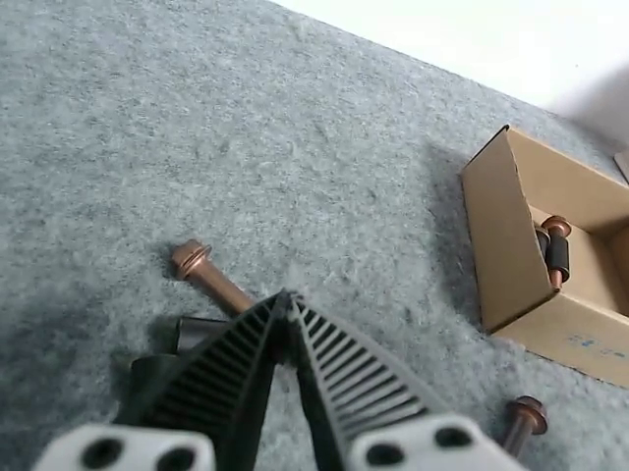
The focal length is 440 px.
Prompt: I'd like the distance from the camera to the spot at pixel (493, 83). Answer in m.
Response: Maybe 0.48m.

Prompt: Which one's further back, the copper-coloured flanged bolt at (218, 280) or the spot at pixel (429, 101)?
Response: I think the spot at pixel (429, 101).

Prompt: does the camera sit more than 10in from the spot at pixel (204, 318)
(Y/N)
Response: N

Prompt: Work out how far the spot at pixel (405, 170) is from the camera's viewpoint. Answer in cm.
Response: It's about 32cm away.

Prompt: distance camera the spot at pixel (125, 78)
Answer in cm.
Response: 25cm, roughly.

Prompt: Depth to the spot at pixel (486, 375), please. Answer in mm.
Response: 234mm, roughly.

